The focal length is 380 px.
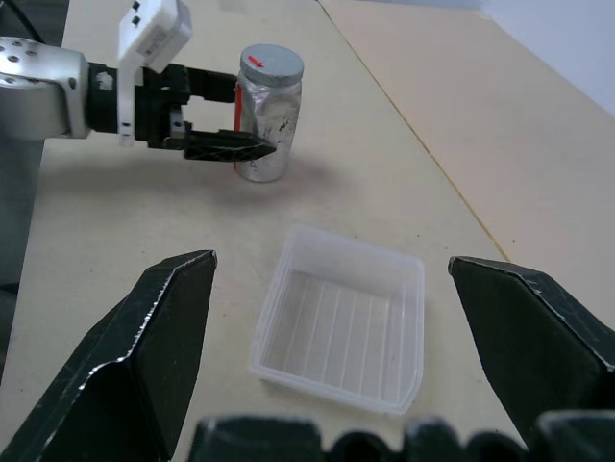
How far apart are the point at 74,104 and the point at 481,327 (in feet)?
0.907

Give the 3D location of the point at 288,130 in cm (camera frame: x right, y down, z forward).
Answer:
(-1.1, -8.2, 31.0)

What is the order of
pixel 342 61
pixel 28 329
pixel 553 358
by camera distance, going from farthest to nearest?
pixel 342 61 > pixel 28 329 > pixel 553 358

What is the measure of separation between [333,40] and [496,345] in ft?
1.957

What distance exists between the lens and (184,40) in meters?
0.237

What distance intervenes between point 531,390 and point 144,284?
0.076 metres

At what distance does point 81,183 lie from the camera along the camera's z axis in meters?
0.312

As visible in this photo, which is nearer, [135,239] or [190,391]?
[190,391]

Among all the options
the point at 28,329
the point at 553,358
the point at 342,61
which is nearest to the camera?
the point at 553,358

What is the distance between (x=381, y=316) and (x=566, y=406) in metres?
0.222

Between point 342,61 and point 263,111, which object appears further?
point 342,61

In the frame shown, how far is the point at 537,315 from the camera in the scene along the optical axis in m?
0.068

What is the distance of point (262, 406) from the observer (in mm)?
227

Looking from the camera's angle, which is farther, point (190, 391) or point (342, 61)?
point (342, 61)

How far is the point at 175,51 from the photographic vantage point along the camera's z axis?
0.242 metres

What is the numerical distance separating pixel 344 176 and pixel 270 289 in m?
0.154

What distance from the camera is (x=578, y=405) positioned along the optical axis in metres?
0.060

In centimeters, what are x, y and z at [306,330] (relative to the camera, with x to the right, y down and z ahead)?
(0.3, 6.9, 26.5)

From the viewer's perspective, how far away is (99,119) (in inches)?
10.49

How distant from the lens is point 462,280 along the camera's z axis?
0.318ft

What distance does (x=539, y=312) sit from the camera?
0.224 ft

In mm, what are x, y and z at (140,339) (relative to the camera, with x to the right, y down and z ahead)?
(-26, 17, 60)

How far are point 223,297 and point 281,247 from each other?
64 mm
